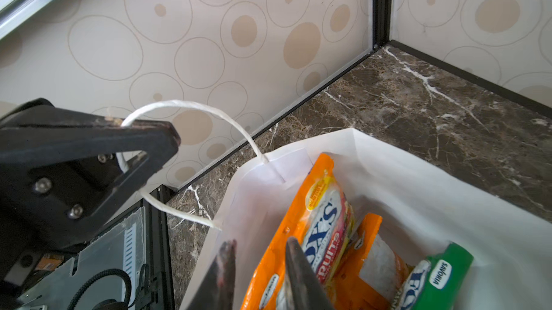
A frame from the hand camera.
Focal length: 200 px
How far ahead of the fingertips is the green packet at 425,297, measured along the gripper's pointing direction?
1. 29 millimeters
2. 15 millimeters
1.
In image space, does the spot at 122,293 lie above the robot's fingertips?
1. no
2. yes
1.
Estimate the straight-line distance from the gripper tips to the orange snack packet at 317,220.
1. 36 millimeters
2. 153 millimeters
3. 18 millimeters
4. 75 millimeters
4.
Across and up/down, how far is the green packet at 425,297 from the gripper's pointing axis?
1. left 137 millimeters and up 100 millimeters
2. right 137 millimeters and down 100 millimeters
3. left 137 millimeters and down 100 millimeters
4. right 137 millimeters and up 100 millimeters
2.
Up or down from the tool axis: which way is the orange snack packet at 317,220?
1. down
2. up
1.
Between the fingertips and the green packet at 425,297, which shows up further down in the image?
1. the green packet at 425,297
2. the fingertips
1.
